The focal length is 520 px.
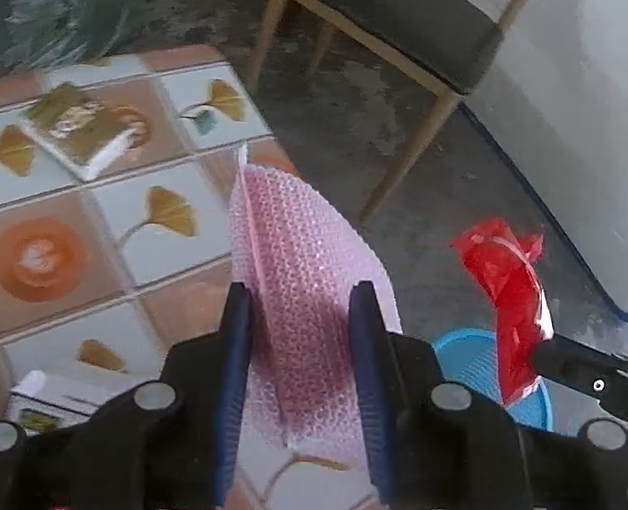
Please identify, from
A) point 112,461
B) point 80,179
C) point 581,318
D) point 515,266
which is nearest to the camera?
point 112,461

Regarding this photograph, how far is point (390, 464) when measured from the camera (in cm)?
7.3

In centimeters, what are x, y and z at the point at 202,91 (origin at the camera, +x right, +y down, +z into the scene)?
(-10.4, -15.1, 45.4)

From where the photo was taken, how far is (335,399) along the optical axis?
0.124 m

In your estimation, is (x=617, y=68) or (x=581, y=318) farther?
(x=581, y=318)

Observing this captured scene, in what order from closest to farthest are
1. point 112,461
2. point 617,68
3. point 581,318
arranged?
point 112,461 < point 617,68 < point 581,318

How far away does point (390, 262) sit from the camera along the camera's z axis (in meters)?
1.057

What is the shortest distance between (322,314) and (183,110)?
363 mm

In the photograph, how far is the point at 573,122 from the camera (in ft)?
3.875

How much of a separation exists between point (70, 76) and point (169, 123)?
107 millimetres

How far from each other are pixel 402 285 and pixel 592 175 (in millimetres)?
614

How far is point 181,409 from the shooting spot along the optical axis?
0.257ft

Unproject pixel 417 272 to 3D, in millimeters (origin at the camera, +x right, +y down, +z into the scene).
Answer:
(217, 41, 1067)

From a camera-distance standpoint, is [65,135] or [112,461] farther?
[65,135]

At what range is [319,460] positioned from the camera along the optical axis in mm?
308

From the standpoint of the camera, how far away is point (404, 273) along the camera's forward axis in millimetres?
1054

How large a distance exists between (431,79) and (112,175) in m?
0.574

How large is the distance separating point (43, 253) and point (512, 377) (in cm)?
30.4

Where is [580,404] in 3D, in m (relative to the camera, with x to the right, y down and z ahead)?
(0.600, 0.357, 1.023)

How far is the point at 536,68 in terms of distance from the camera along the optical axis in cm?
121.9

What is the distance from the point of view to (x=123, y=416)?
7.5 centimetres

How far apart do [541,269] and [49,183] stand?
115.9 centimetres

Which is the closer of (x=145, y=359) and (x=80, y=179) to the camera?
(x=145, y=359)
